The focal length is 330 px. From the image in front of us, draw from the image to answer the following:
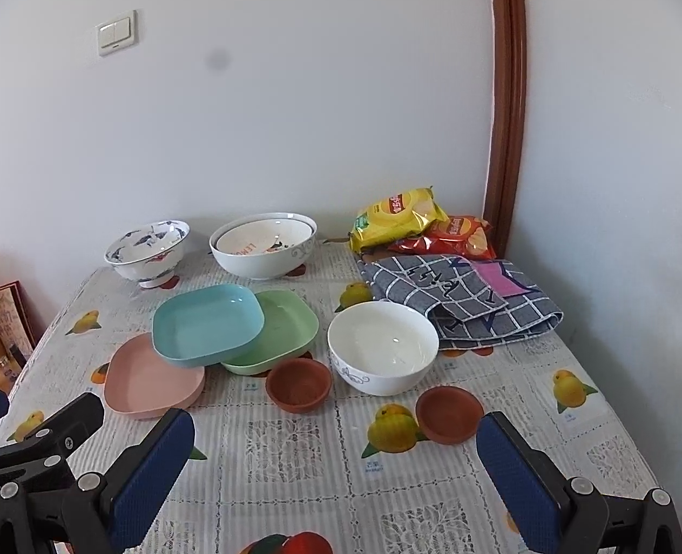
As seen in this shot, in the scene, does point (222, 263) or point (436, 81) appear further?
point (436, 81)

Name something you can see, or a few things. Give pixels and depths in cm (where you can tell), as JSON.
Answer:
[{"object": "blue-patterned bowl", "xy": [149, 249]}, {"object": "white bowl", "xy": [382, 346], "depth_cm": 39.5}, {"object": "checked cloth", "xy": [465, 292], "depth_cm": 48.4}, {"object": "pink plate", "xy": [146, 382], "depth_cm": 36.2}, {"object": "blue plate", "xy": [208, 322], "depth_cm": 42.0}, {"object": "green plate", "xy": [284, 336], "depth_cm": 44.4}]

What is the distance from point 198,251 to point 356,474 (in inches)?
22.90

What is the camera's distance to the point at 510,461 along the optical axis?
0.257 ft

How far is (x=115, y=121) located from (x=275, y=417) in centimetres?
66.8

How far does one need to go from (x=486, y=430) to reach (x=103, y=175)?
2.628 feet

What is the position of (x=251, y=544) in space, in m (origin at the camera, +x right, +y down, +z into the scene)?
(-0.077, 0.225, 0.209)

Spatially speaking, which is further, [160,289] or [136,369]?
[160,289]

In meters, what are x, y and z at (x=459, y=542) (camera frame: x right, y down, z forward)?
(0.105, 0.226, 0.206)

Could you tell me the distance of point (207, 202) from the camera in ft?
2.164

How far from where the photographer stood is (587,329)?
0.496 meters

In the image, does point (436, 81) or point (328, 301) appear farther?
point (436, 81)

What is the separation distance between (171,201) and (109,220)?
0.551 ft

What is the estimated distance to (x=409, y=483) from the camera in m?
0.263

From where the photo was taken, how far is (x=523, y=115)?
59.7 centimetres

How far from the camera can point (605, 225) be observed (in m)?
0.439

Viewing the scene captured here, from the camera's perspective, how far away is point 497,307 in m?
0.443

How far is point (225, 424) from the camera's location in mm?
322
